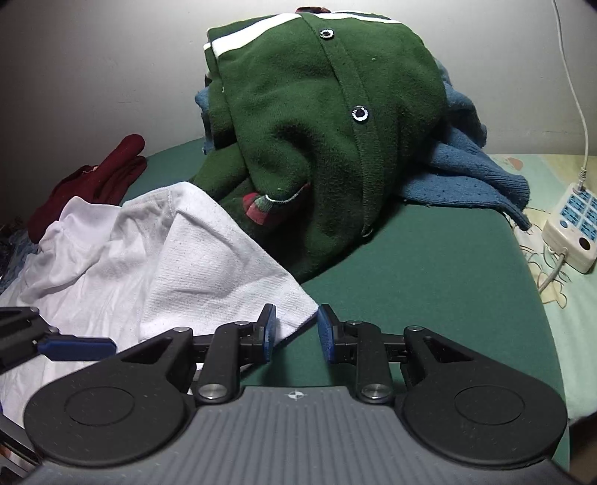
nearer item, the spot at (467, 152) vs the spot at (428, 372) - The spot at (428, 372)
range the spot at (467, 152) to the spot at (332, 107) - 14.7 cm
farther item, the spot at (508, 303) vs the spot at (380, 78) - The spot at (380, 78)
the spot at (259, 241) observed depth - 19.0 cm
